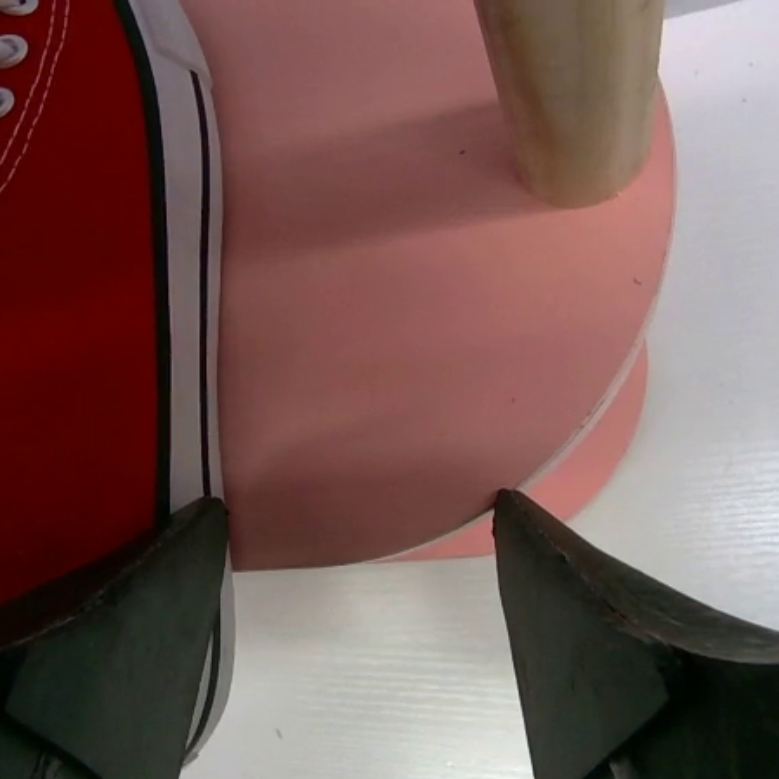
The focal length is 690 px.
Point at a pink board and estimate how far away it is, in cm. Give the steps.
Location: (432, 328)
Edge pixels: (225, 285), (667, 249)
Size in pixels = √((667 − 225)² + (285 − 249)²) = 443 px
Physical size ≈ 9.9 cm
Depth = focal length × physical size ÷ size in pixels = 690 × 9.9 ÷ 443 = 15.4 cm
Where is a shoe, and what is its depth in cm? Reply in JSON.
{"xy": [23, 226], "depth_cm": 14.7}
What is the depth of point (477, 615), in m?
0.33
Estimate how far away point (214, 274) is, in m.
0.16
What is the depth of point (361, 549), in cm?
15.1
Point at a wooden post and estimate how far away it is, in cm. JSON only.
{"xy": [575, 61], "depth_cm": 10.7}
